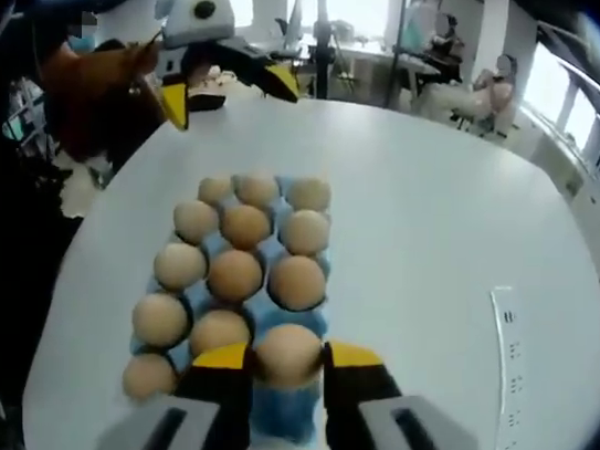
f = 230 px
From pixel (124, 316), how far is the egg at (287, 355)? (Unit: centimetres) Roughly 17.8 centimetres
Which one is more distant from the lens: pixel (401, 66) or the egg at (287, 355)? Pixel (401, 66)
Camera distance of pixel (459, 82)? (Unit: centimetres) Roughly 157.5 centimetres
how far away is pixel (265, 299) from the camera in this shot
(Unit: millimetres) Roughly 155 millimetres
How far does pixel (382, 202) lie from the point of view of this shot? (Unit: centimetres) Roughly 27.6 centimetres
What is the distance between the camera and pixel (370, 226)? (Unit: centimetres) Roughly 25.0 centimetres
